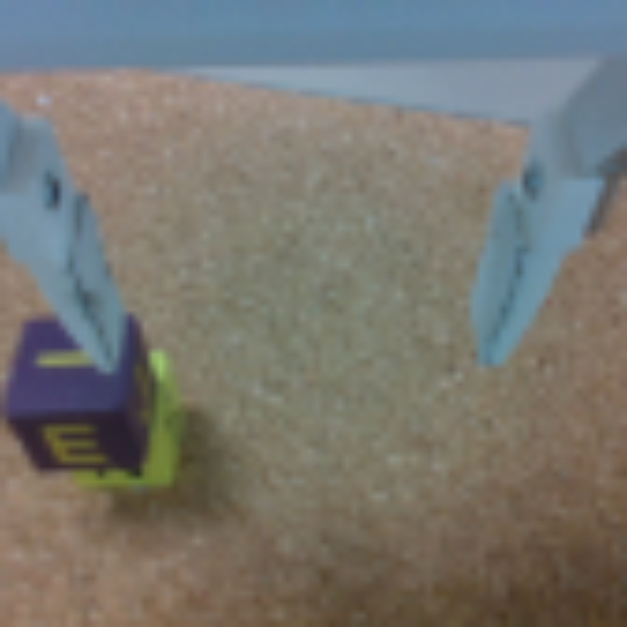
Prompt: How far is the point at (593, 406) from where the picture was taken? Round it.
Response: Close to 0.30 m.

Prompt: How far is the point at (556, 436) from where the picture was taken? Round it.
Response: Close to 0.29 m.

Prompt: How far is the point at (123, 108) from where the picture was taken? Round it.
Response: Close to 0.42 m.

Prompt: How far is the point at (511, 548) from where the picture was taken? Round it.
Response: Close to 0.26 m.

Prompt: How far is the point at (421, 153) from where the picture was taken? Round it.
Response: Close to 0.39 m.

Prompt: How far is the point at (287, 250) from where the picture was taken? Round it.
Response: Close to 0.35 m.

